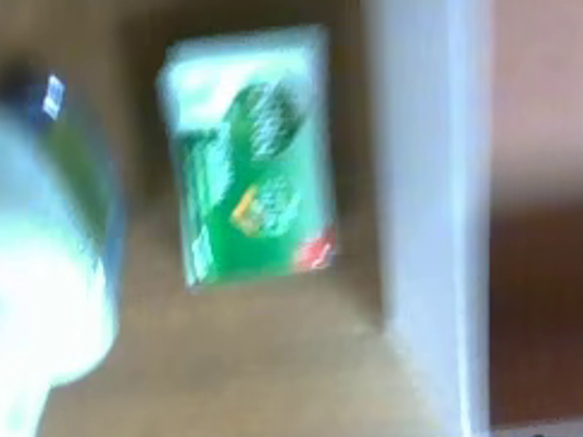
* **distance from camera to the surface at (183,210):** 32 centimetres
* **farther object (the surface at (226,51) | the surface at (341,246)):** the surface at (341,246)
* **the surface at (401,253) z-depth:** 33 centimetres
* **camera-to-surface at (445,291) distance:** 28 centimetres
